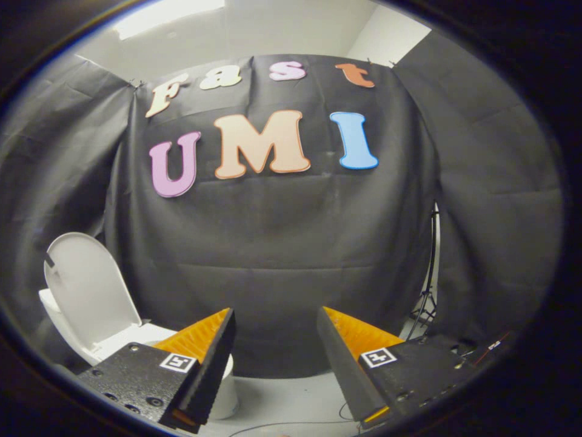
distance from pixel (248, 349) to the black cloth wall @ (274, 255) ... 52 centimeters
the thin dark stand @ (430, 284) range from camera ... 82 centimeters
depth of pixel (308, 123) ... 73 centimeters
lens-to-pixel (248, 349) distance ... 65 centimeters
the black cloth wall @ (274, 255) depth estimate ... 69 centimeters
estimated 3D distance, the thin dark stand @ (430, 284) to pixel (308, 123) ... 113 centimeters
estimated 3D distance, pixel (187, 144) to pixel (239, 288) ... 74 centimeters
